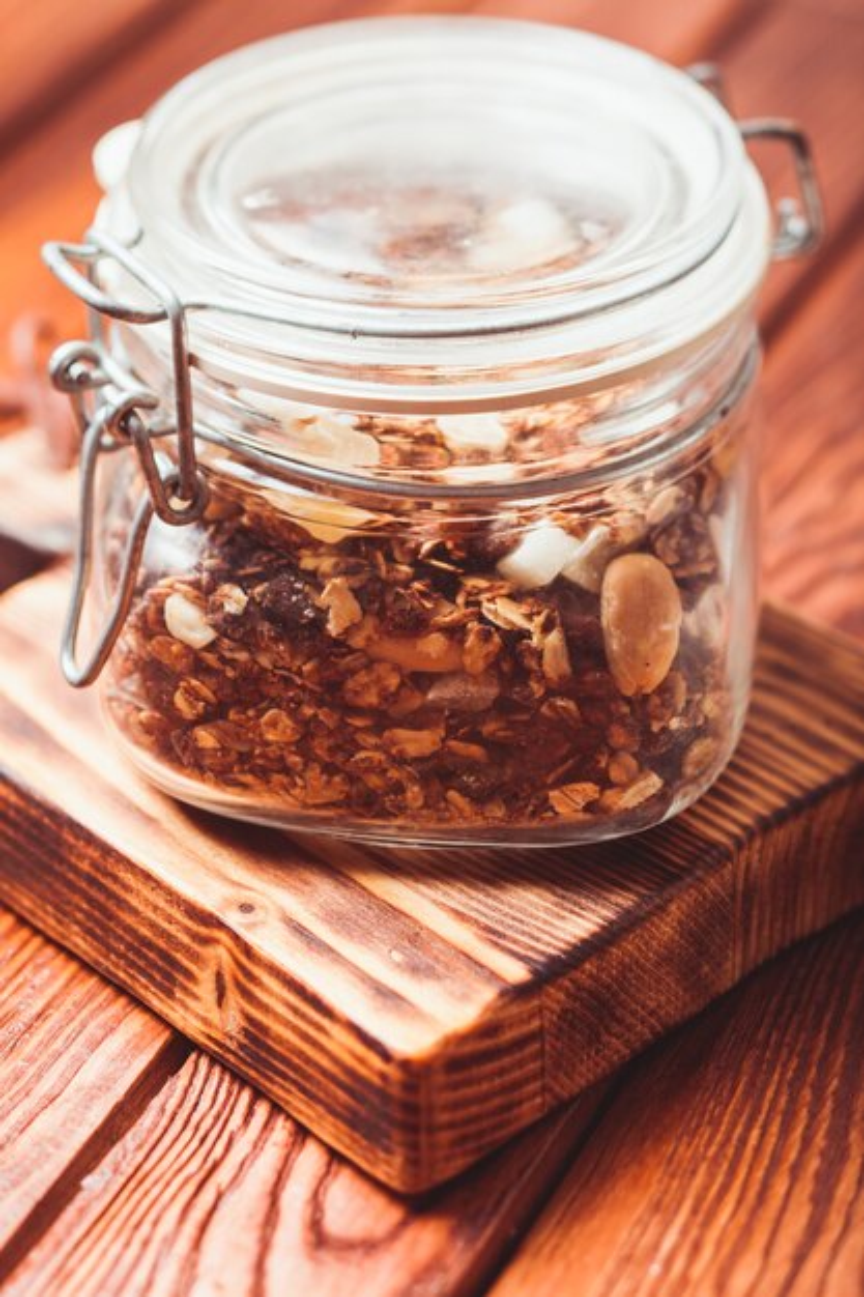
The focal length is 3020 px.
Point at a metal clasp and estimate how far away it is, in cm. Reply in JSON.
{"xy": [123, 429], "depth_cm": 43.5}
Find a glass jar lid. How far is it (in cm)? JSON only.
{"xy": [440, 216], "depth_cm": 46.4}
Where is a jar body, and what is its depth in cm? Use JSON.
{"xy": [448, 643], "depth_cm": 43.2}
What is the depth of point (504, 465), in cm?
43.5
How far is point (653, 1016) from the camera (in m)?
0.46
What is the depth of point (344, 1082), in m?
0.43
